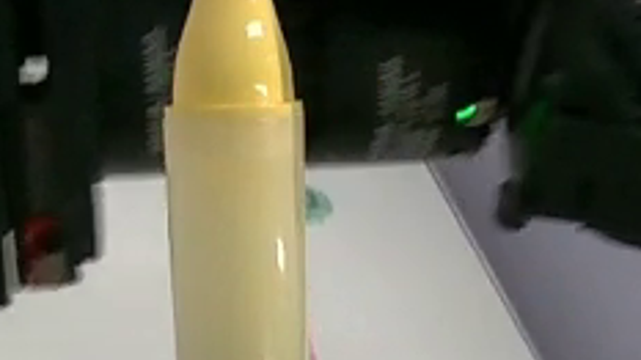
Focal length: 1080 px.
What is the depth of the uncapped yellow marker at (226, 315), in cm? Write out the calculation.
True size ≈ 1.4 cm
Edges: (173, 317), (305, 314)
Size in the image = √((305 − 173)² + (317 − 314)²) = 132 px
Depth = focal length × true size ÷ size in the image = 1080 × 1.4 ÷ 132 = 11.5 cm
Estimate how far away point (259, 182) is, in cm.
11.1
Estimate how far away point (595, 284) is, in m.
0.89
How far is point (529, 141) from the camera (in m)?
0.26
